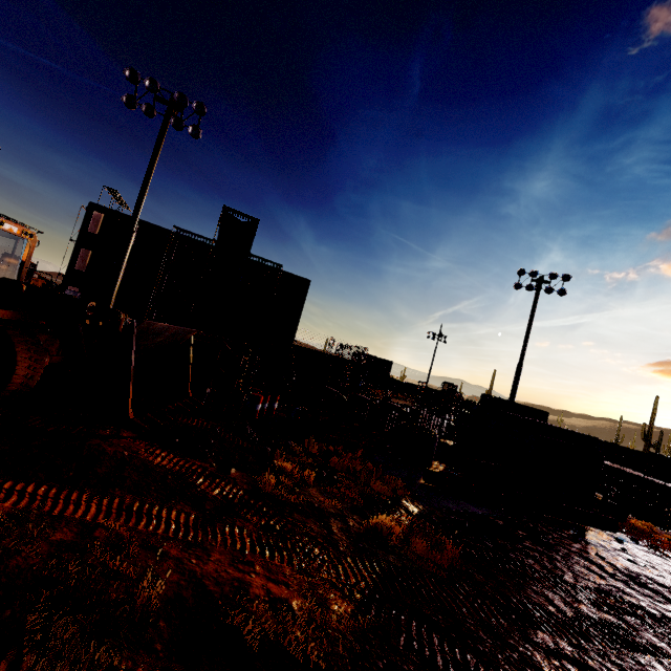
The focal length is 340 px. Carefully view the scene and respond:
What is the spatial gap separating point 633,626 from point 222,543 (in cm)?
727

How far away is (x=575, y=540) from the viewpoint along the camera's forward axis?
948 centimetres

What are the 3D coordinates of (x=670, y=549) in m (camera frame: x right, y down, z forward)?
(10.80, 6.91, 10.82)

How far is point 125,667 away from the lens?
2963 mm

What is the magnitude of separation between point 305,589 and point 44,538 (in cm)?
336

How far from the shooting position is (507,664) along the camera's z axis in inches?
168

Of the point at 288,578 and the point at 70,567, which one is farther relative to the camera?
the point at 288,578

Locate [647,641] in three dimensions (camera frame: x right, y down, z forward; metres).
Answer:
(5.19, 5.08, 5.58)

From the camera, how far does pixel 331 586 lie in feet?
15.5

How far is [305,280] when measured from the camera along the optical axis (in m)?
41.8

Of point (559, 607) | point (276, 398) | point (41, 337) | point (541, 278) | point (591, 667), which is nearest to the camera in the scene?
point (591, 667)

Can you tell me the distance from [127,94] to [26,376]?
1096cm

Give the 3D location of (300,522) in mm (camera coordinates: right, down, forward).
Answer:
(-661, 3521, 6312)

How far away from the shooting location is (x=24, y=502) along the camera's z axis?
4715 mm

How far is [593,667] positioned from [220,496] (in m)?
6.14

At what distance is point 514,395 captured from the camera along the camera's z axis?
65.9ft

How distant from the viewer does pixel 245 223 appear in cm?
3728

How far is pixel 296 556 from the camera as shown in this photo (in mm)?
5203

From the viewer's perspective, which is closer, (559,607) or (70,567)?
(70,567)

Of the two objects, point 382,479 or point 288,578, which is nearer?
point 288,578

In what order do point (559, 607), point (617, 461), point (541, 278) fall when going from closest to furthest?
1. point (559, 607)
2. point (541, 278)
3. point (617, 461)

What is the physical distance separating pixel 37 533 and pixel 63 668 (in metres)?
2.18

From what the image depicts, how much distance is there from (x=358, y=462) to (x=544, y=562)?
5272 millimetres
